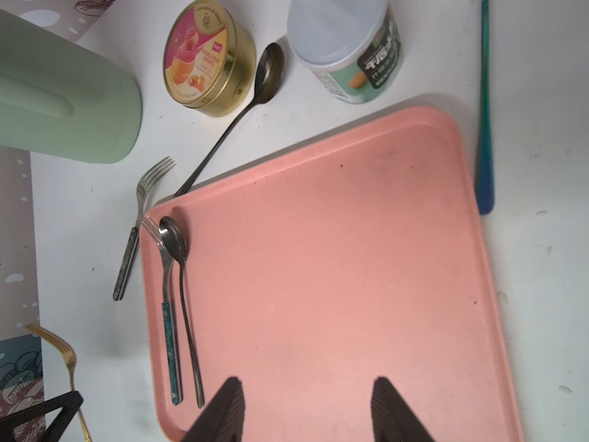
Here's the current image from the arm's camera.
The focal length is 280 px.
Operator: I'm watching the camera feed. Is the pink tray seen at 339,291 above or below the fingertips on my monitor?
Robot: above
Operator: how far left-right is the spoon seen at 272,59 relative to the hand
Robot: left: 1.3 inches
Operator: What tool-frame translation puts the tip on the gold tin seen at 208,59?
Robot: left: 3.9 inches, then up: 4.2 inches, then forward: 10.0 inches
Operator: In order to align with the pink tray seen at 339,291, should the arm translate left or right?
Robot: right
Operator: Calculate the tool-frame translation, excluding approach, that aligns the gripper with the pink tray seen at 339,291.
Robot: right: 1.1 inches, then down: 2.6 inches
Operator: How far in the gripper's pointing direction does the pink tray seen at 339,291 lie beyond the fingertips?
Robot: 5.4 inches
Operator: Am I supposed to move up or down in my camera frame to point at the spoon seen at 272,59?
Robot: up
